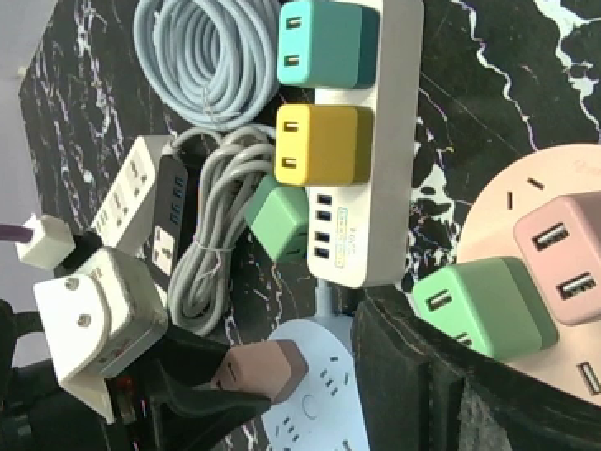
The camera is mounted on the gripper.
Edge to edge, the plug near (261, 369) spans 3.2 centimeters.
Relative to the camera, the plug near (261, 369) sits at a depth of 38.2 centimeters.
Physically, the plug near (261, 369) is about 5.0 centimeters in length.
